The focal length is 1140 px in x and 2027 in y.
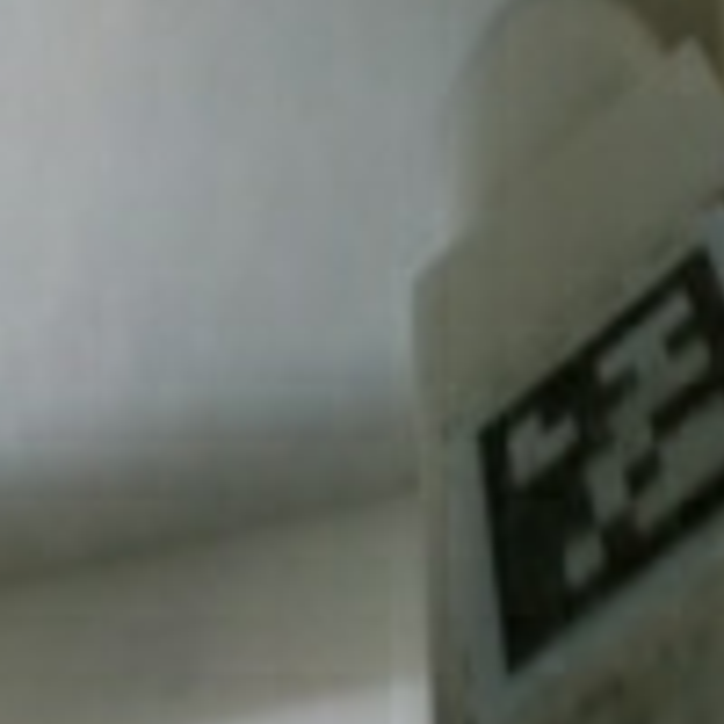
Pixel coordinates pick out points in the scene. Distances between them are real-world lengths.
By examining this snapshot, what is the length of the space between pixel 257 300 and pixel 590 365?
6.3cm

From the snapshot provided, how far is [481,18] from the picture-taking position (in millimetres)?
136

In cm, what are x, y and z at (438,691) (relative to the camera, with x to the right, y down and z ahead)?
(0.5, 1.3, 8.0)

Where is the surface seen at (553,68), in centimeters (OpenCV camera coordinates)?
(2.2, -1.9, 12.8)

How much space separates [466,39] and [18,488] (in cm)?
6.6

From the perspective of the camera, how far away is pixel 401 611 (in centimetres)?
13.4

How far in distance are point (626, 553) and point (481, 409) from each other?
0.069ft

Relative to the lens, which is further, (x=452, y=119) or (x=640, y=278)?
(x=452, y=119)

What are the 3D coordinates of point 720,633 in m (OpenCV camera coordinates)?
(0.022, 0.009, 0.068)

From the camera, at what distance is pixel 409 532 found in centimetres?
14.3

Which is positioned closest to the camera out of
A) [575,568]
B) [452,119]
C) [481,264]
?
[575,568]

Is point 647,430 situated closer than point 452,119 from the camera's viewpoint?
Yes

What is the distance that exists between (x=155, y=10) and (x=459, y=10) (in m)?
0.036

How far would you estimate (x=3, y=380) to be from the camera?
147 millimetres

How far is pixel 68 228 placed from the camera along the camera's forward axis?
0.143 metres

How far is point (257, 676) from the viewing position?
0.432ft

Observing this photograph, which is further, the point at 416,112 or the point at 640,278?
the point at 416,112

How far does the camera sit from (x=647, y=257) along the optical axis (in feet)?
0.306

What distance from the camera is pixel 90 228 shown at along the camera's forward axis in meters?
0.143

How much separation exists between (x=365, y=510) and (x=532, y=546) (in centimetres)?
6.7

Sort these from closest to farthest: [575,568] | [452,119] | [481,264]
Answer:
[575,568]
[481,264]
[452,119]

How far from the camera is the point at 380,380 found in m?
0.147
